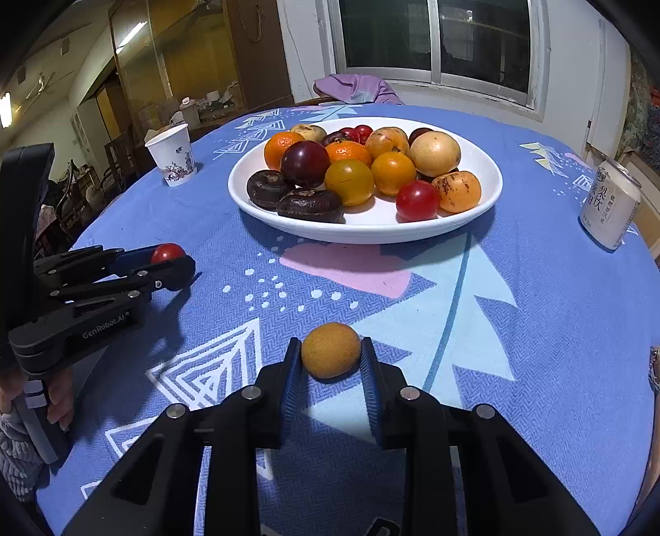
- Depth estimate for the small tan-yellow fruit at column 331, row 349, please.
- 4.3 in.
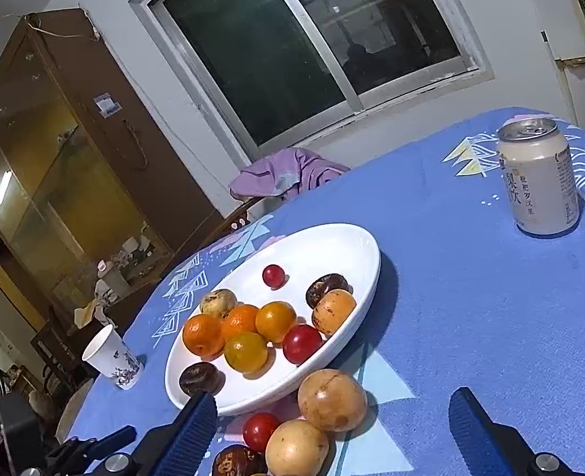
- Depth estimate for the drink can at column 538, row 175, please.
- 8.2 in.
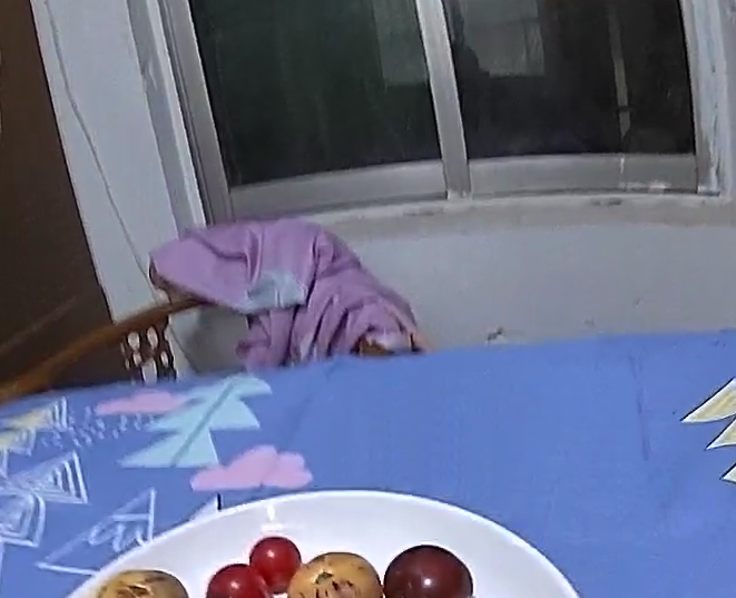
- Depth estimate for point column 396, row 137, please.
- 57.8 in.
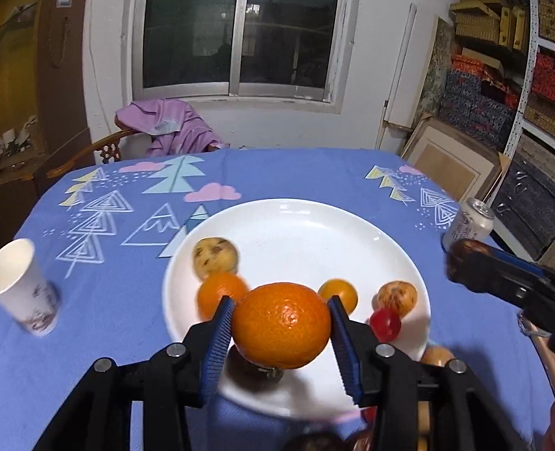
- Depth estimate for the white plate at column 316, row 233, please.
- 12.3 in.
